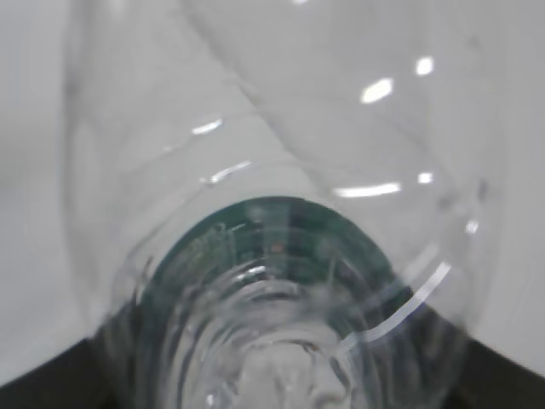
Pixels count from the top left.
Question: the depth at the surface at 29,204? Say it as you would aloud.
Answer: Thirteen inches

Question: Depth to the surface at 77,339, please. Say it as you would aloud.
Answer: Twelve inches

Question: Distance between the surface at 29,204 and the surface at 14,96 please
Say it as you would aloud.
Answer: Four inches

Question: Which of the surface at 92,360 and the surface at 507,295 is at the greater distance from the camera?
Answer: The surface at 507,295

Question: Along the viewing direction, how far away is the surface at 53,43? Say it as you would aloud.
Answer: Sixteen inches

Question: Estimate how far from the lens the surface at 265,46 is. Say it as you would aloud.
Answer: Fifteen inches

